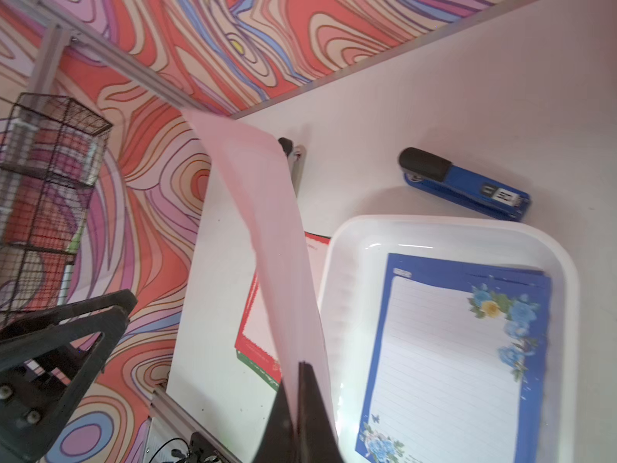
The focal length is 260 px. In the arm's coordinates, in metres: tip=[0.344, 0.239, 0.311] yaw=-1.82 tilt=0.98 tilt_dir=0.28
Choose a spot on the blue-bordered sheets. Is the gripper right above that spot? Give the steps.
Blue-bordered sheets: pixel (455, 352)
Going straight down, the gripper lands at: (447, 344)
Offset right in the picture ≈ 0.007 m
Offset up in the picture ≈ -0.008 m
Picture right, in the arm's axes = (cos(yaw), sin(yaw)) = (cos(-1.82), sin(-1.82)) = (-0.247, -0.969)
Picture up, in the arm's axes = (-sin(yaw), cos(yaw)) = (0.969, -0.247)
Move = offset right × picture right + offset up × picture up = 0.007 × (-0.247, -0.969) + (-0.008) × (0.969, -0.247) = (-0.009, -0.005) m
New position = tip + move = (0.344, 0.239) + (-0.009, -0.005) = (0.335, 0.234) m
Length of the move = √((-0.009)² + (-0.005)²) = 0.010 m
Lined up (within 0.02 m)? 0.010 < 0.02, so yes
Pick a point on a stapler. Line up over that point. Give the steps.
Stapler: pixel (462, 184)
Going straight down, the gripper lands at: (447, 344)
Offset right in the picture ≈ 0.050 m
Offset up in the picture ≈ 0.172 m
Picture right, in the arm's axes = (cos(yaw), sin(yaw)) = (cos(-1.82), sin(-1.82)) = (-0.247, -0.969)
Picture up, in the arm's axes = (-sin(yaw), cos(yaw)) = (0.969, -0.247)
Move = offset right × picture right + offset up × picture up = 0.050 × (-0.247, -0.969) + 0.172 × (0.969, -0.247) = (0.154, -0.091) m
New position = tip + move = (0.344, 0.239) + (0.154, -0.091) = (0.498, 0.148) m
Length of the move = √(0.154² + (-0.091)²) = 0.179 m
Lined up to begin with (within 0.02 m)? 0.179 ≥ 0.02, so no
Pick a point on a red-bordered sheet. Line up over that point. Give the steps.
Red-bordered sheet: pixel (260, 328)
Going straight down, the gripper lands at: (447, 344)
Offset right in the picture ≈ -0.331 m
Offset up in the picture ≈ 0.014 m
Picture right, in the arm's axes = (cos(yaw), sin(yaw)) = (cos(-1.82), sin(-1.82)) = (-0.247, -0.969)
Picture up, in the arm's axes = (-sin(yaw), cos(yaw)) = (0.969, -0.247)
Move = offset right × picture right + offset up × picture up = -0.331 × (-0.247, -0.969) + 0.014 × (0.969, -0.247) = (0.095, 0.317) m
New position = tip + move = (0.344, 0.239) + (0.095, 0.317) = (0.439, 0.556) m
Length of the move = √(0.095² + 0.317²) = 0.331 m
Lined up to begin with (within 0.02 m)? 0.331 ≥ 0.02, so no
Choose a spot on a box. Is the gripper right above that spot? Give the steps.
Box: pixel (563, 281)
Going straight down, the gripper lands at: (447, 344)
Offset right in the picture ≈ 0.112 m
Offset up in the picture ≈ 0.056 m
Picture right, in the arm's axes = (cos(yaw), sin(yaw)) = (cos(-1.82), sin(-1.82)) = (-0.247, -0.969)
Picture up, in the arm's axes = (-sin(yaw), cos(yaw)) = (0.969, -0.247)
Move = offset right × picture right + offset up × picture up = 0.112 × (-0.247, -0.969) + 0.056 × (0.969, -0.247) = (0.027, -0.122) m
New position = tip + move = (0.344, 0.239) + (0.027, -0.122) = (0.371, 0.117) m
Length of the move = √(0.027² + (-0.122)²) = 0.125 m
Lined up (within 0.02 m)? 0.125 ≥ 0.02, so no
